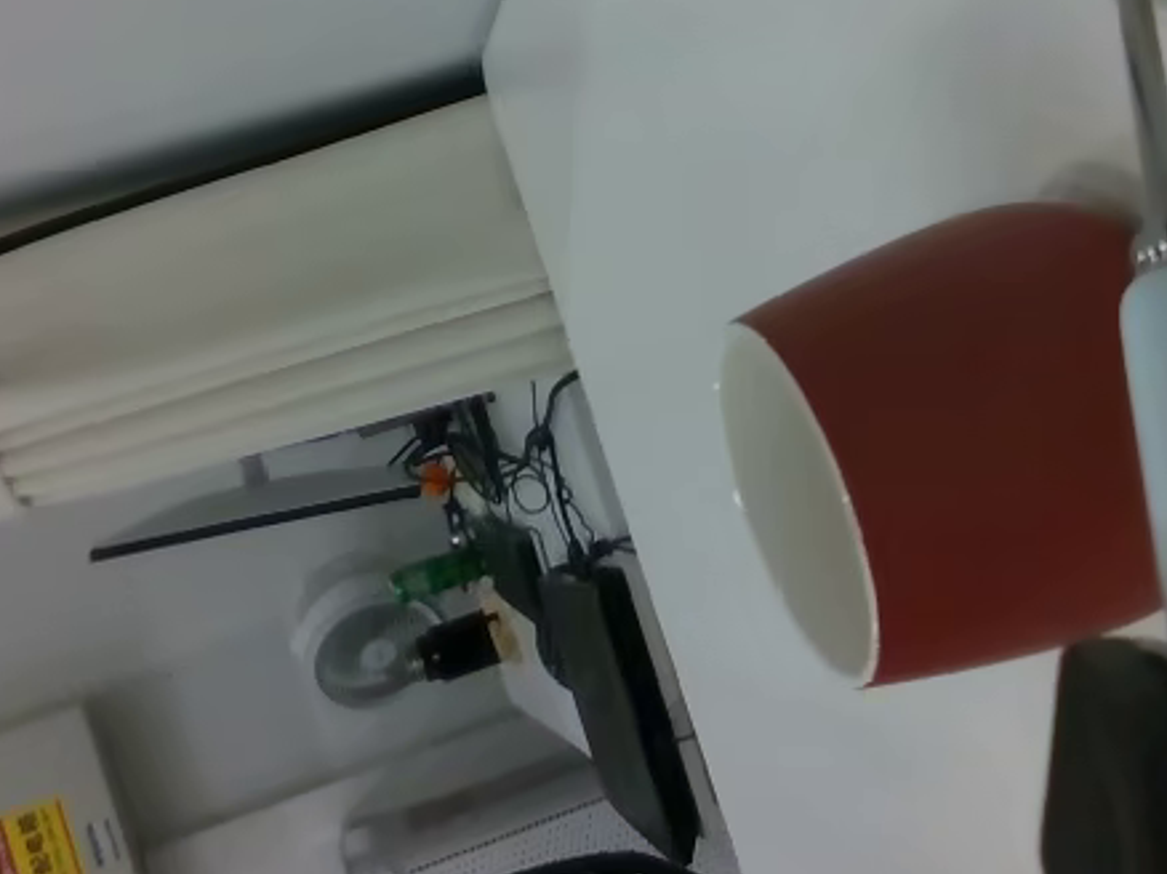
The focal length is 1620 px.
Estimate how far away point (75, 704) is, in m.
2.837
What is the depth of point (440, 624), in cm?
250.6
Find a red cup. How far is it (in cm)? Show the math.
Position in the image: (936, 464)
Edge pixels: (910, 239), (994, 659)
Apparent span = sqrt((994 - 910)^2 + (659 - 239)^2) = 428 px
Actual span ≈ 8.7 cm
Depth = focal length * actual span / apparent span = 1620 * 8.7 / 428 = 32.9 cm
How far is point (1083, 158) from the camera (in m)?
0.358
